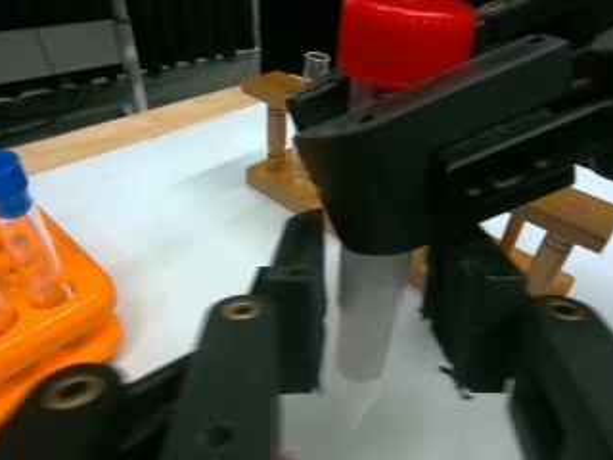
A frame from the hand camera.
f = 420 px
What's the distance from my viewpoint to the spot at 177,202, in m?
0.32 m.
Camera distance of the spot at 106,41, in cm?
156 cm.
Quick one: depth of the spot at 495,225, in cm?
32 cm.
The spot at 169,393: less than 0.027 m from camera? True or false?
False.
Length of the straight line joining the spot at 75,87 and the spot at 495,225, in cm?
215 cm.
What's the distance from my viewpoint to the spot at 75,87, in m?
1.97 m.
